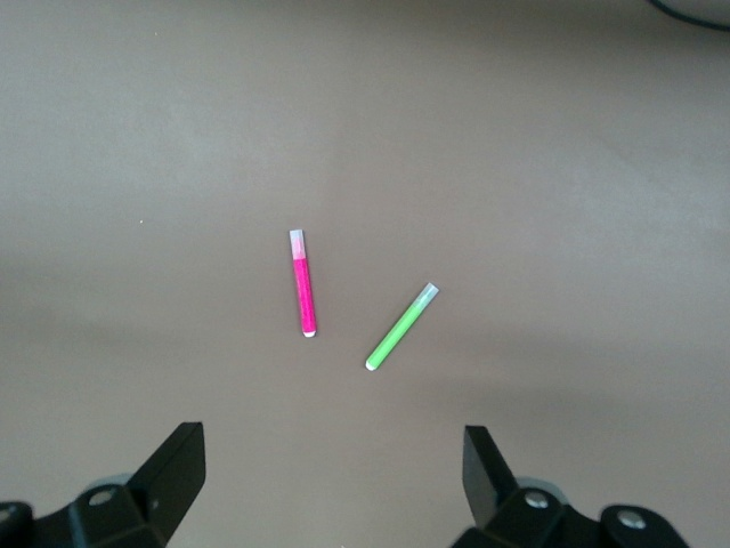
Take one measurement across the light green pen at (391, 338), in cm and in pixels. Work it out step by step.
Real size ≈ 13.2 cm
Opposite edges: (367, 369), (434, 286)
Apparent size = sqrt((434 - 367)^2 + (369 - 286)^2) = 107 px
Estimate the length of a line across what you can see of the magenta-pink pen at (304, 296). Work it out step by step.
Real size ≈ 13.1 cm
Opposite edges: (295, 229), (310, 336)
Apparent size = sqrt((310 - 295)^2 + (336 - 229)^2) = 108 px
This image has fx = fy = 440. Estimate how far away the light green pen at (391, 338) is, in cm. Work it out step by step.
Distance from the camera = focal length * real size / apparent size = 440 * 13.2 / 107 = 54.3 cm
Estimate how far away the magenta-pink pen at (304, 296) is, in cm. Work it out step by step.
Distance from the camera = focal length * real size / apparent size = 440 * 13.1 / 108 = 53.4 cm
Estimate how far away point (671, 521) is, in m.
0.585
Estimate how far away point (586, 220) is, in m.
0.539
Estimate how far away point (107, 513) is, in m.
0.101
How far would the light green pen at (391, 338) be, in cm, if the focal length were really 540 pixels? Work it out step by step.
Distance from the camera = focal length * real size / apparent size = 540 * 13.2 / 107 = 66.6 cm
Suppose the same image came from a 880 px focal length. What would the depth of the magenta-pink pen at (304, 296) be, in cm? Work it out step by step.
Distance from the camera = focal length * real size / apparent size = 880 * 13.1 / 108 = 106.7 cm
